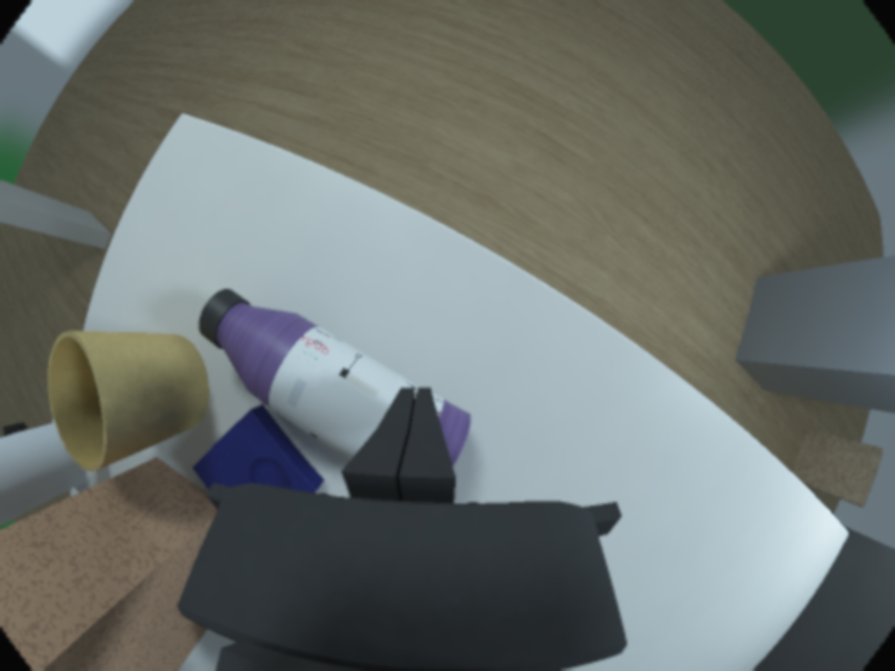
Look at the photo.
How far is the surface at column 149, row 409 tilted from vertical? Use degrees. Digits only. 1
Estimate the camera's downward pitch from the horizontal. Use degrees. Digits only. 87
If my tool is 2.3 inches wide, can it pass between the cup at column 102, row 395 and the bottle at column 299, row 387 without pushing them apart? No.
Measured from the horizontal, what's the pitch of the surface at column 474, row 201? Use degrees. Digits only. 0
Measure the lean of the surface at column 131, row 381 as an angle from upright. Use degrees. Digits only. 0
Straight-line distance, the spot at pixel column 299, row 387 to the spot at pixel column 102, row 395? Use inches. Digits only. 3.7
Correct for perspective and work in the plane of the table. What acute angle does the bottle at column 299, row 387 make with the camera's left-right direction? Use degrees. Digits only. 30
